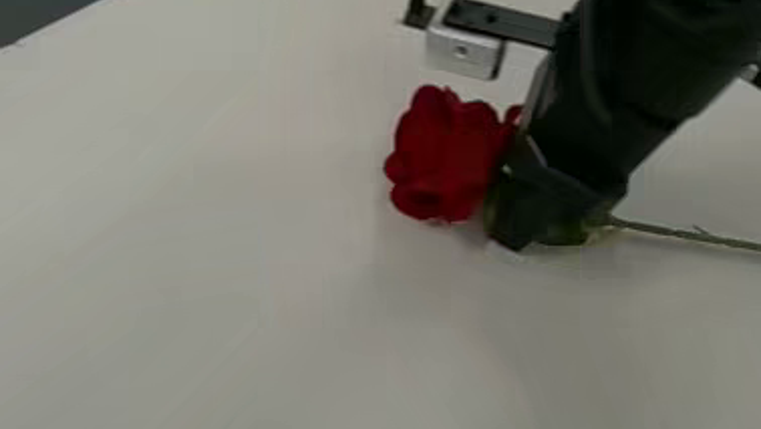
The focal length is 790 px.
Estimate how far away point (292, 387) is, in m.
0.397
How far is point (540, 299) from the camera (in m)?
0.458
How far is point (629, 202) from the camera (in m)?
0.522
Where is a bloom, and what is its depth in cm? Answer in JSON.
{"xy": [447, 152], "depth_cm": 44.3}
